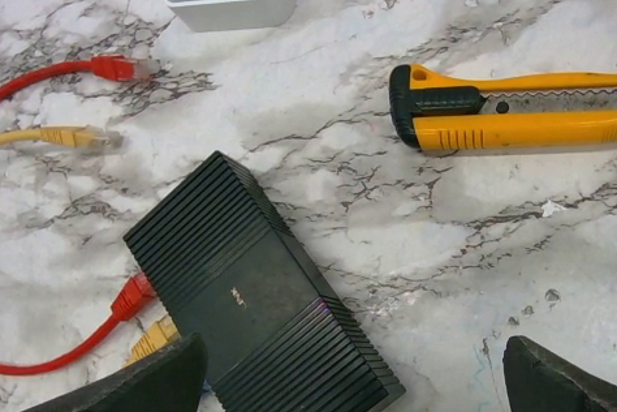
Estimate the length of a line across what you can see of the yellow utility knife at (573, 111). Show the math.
Actual size ≈ 2.9 cm
Edge pixels: (573, 73), (573, 142)
Apparent size = 142 - 73 = 69 px
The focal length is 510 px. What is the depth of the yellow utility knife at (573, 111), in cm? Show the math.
Distance from the camera = focal length · actual size / apparent size = 510 · 2.9 / 69 = 21.4 cm
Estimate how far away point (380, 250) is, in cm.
23.8
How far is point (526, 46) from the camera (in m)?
0.23
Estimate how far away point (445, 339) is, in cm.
22.4
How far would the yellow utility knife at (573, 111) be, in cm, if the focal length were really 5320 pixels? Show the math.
Distance from the camera = focal length · actual size / apparent size = 5320 · 2.9 / 69 = 223.6 cm
